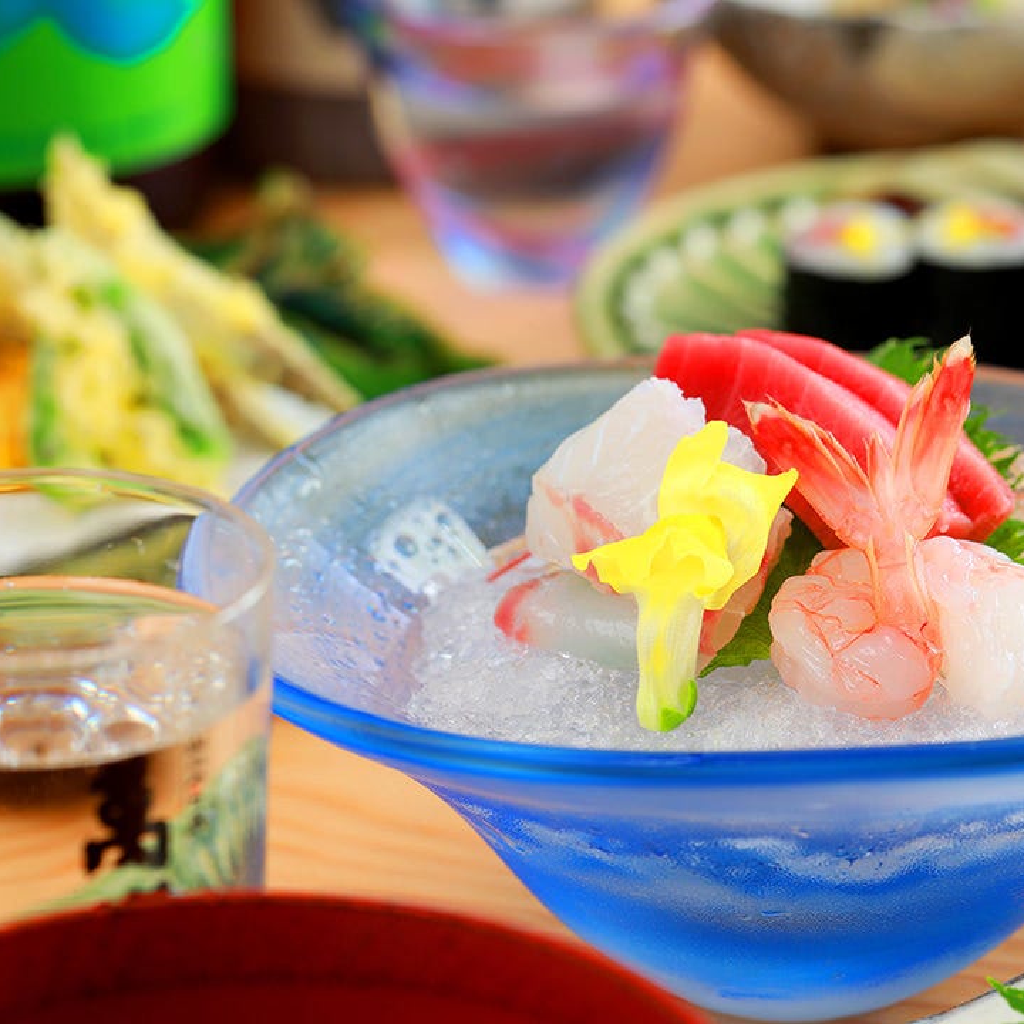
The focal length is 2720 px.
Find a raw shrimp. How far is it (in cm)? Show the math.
Location: (900, 572)
Edges: (869, 444), (955, 700)
Size in pixels = √((955 - 869)² + (700 - 444)²) = 270 px
True size ≈ 3.9 cm
Distance = focal length × true size / size in pixels = 2720 × 3.9 / 270 = 39.3 cm
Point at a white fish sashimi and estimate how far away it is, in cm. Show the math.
Location: (617, 471)
Edges: (526, 542), (703, 406)
Size in pixels = √((703 - 526)² + (542 - 406)²) = 223 px
True size ≈ 3.4 cm
Distance = focal length × true size / size in pixels = 2720 × 3.4 / 223 = 41.5 cm
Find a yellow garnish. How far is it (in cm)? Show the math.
Location: (689, 563)
Edges: (640, 723), (726, 424)
Size in pixels = √((726 - 640)² + (723 - 424)²) = 311 px
True size ≈ 4.5 cm
Distance = focal length × true size / size in pixels = 2720 × 4.5 / 311 = 39.4 cm
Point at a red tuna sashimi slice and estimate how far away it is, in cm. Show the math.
Location: (790, 388)
Edges: (670, 337), (972, 525)
Size in pixels = √((972 - 670)² + (525 - 337)²) = 356 px
True size ≈ 5.5 cm
Distance = focal length × true size / size in pixels = 2720 × 5.5 / 356 = 42.0 cm
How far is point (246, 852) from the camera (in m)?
0.380
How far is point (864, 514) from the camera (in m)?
0.399
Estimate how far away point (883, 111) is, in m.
0.891
